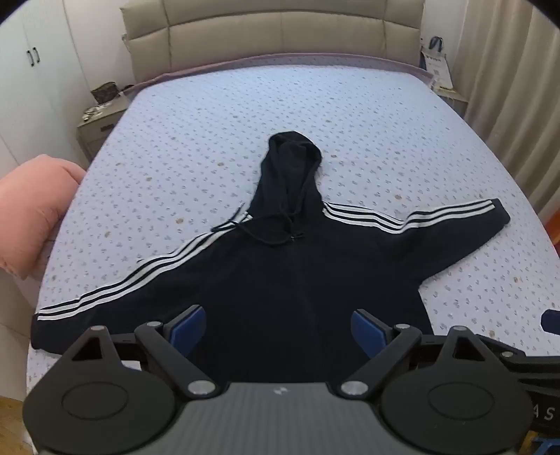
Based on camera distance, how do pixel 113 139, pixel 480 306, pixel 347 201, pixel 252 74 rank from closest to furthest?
1. pixel 480 306
2. pixel 347 201
3. pixel 113 139
4. pixel 252 74

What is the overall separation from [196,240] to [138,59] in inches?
54.55

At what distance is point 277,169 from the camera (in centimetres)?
65.0

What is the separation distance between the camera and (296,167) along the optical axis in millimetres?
662

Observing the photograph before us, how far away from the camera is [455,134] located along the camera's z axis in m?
0.898

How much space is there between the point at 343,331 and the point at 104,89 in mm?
2014

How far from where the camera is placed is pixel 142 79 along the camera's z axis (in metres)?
1.174

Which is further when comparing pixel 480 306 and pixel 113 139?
pixel 113 139

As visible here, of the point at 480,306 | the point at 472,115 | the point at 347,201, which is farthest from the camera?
the point at 472,115

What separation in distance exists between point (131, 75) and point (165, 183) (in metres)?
1.365

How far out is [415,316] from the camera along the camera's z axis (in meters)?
0.486

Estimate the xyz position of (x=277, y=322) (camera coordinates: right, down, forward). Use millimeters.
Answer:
(-9, 141, 489)

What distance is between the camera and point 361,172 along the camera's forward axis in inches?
28.63

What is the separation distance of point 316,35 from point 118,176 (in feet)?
4.352

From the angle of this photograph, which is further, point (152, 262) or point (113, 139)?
point (113, 139)

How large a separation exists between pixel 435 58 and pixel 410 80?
646 mm

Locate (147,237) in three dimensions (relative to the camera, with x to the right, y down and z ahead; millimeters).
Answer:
(-342, -29, 605)

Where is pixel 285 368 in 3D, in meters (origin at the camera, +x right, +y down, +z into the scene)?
(0.006, 0.218, 0.442)

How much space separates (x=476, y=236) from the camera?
59.2 centimetres

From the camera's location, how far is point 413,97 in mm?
1070

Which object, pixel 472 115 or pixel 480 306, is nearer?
pixel 480 306

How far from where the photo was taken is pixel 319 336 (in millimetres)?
471

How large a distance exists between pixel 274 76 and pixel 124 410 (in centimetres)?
142.0
